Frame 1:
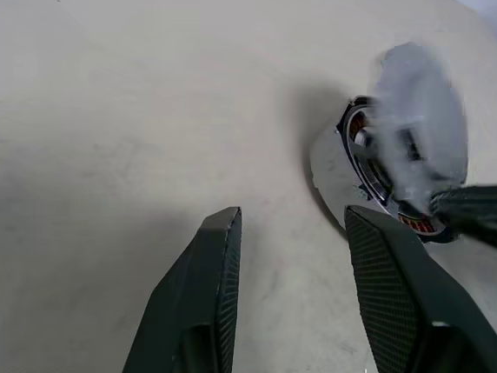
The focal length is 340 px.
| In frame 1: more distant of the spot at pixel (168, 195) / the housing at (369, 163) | the housing at (369, 163) |
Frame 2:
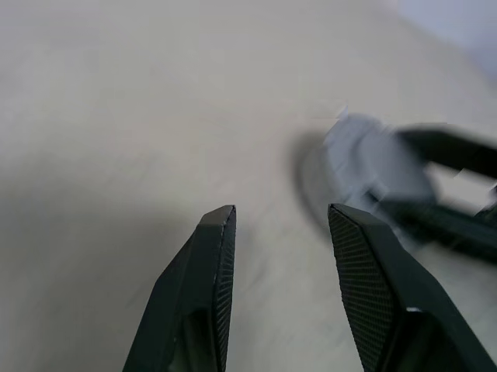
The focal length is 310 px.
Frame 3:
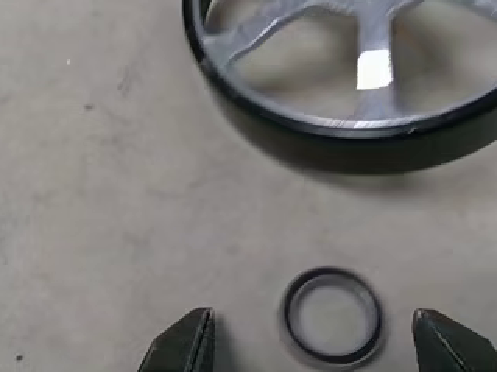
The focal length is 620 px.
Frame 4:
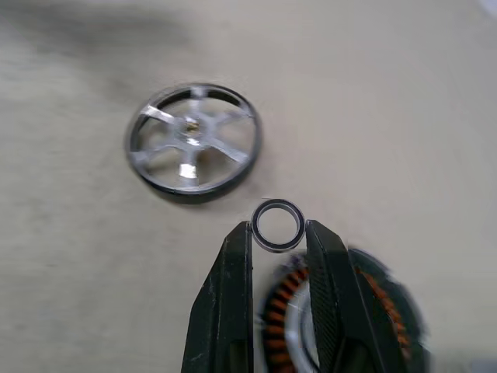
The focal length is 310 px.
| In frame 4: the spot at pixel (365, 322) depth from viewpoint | 63mm |
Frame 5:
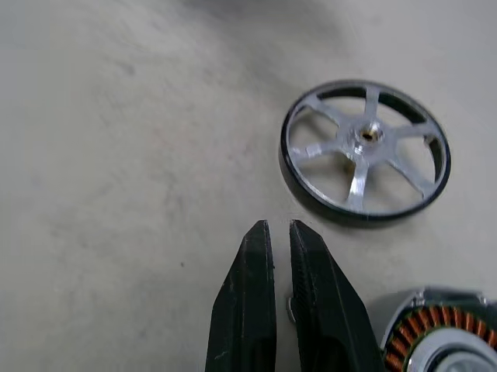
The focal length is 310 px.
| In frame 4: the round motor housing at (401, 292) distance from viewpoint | 149mm |
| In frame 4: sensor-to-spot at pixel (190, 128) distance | 176mm |
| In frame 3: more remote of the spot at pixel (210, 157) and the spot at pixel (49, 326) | the spot at pixel (210, 157) |
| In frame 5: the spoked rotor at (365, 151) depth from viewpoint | 139mm |
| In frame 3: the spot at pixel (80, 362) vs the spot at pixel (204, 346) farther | the spot at pixel (80, 362) |
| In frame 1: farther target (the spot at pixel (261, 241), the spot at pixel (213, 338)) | the spot at pixel (261, 241) |
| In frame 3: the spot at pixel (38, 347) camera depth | 107mm |
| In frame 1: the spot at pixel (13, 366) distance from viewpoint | 93mm |
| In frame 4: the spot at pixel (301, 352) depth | 124mm |
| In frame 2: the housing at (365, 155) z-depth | 170mm |
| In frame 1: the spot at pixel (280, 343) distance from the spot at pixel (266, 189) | 69mm |
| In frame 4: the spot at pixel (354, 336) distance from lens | 61mm |
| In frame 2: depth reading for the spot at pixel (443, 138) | 191mm |
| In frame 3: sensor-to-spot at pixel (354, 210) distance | 125mm |
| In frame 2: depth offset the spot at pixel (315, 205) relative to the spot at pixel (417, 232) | 28mm |
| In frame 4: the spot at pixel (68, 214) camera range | 163mm |
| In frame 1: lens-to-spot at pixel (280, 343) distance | 132mm |
